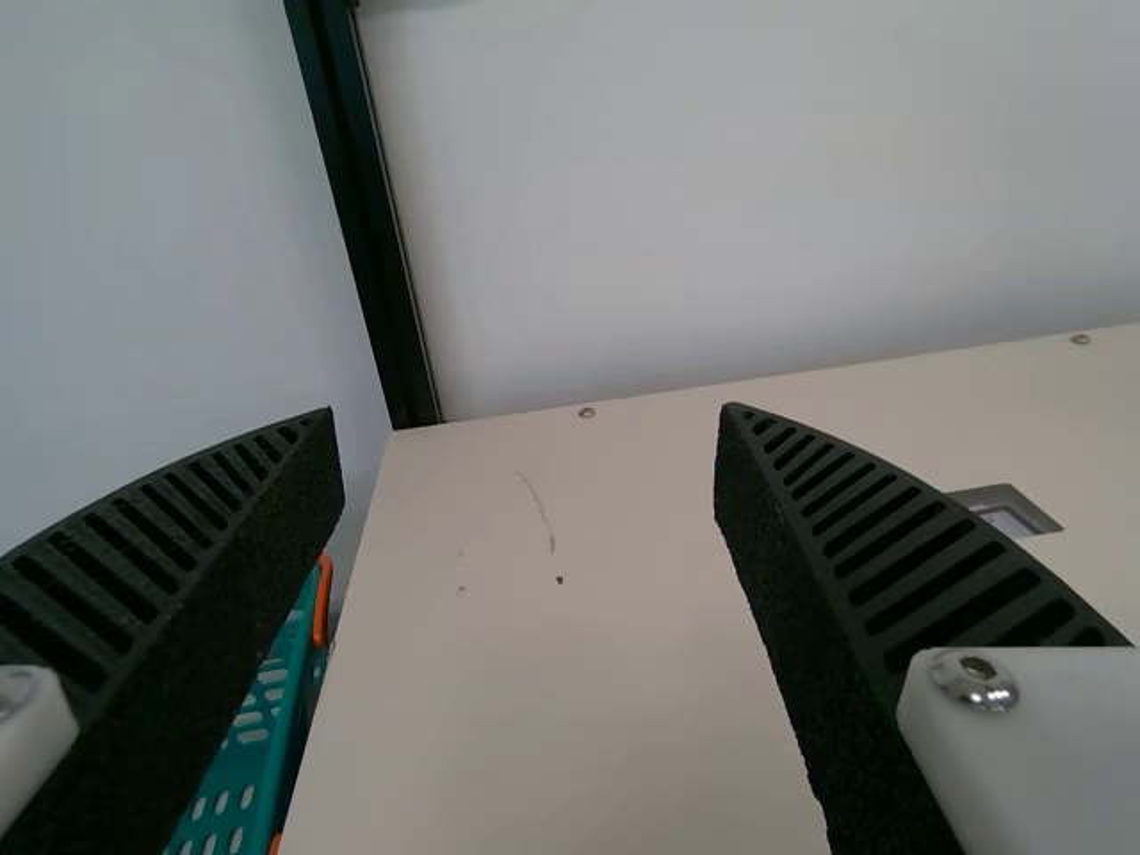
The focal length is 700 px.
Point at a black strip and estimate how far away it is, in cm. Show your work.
Position in the image: (317, 45)
Edges: (339, 217), (393, 203)
Apparent size = √((393 − 339)² + (217 − 203)²) = 56 px
True size ≈ 4.1 cm
Distance from the camera = focal length × true size ÷ apparent size = 700 × 4.1 ÷ 56 = 51.2 cm
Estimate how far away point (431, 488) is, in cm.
50.2
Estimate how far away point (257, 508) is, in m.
0.104
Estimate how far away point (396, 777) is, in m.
0.301
